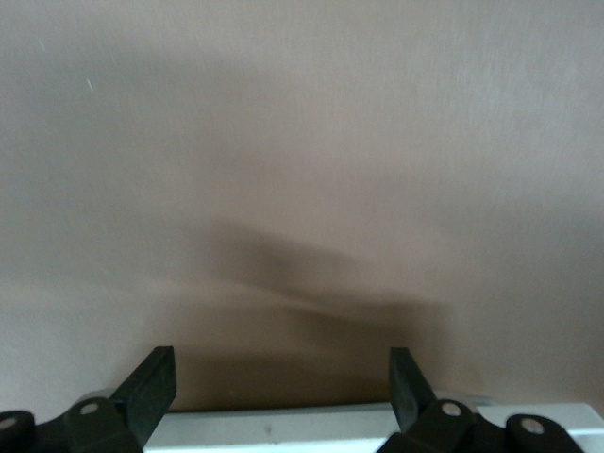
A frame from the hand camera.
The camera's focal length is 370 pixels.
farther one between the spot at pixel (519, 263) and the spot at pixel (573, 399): the spot at pixel (573, 399)
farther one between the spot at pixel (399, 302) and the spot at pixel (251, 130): the spot at pixel (399, 302)
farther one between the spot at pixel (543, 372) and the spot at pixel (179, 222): the spot at pixel (543, 372)
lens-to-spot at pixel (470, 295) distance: 209 mm
